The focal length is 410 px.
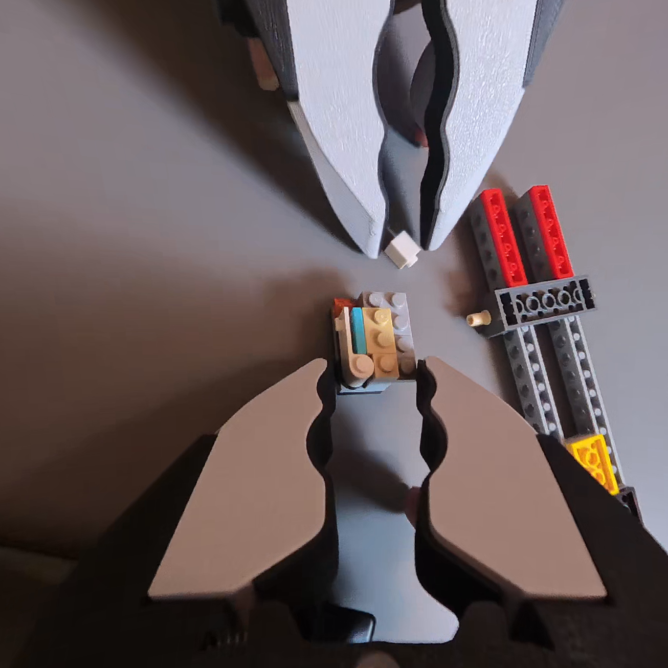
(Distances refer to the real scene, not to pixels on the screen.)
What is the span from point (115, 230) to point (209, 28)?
0.278 feet

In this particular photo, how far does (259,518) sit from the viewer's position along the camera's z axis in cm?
7.2

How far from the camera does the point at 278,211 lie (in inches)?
6.31

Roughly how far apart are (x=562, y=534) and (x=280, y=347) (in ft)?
0.346

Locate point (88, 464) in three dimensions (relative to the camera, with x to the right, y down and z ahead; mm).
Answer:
(-71, 40, 126)

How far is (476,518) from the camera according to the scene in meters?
0.068

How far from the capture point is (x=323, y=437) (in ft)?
0.325

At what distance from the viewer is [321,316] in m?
0.153

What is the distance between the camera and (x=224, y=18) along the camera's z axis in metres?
0.141

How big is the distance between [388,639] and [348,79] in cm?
17.4

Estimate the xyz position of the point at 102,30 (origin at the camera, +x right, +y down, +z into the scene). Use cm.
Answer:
(-7.5, -9.8, 16.3)

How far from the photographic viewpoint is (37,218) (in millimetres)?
142

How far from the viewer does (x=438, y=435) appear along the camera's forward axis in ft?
0.301

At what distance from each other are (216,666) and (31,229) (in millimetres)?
139

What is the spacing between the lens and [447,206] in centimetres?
14.4

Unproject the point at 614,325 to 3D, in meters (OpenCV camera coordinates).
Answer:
(0.132, -0.003, 0.182)
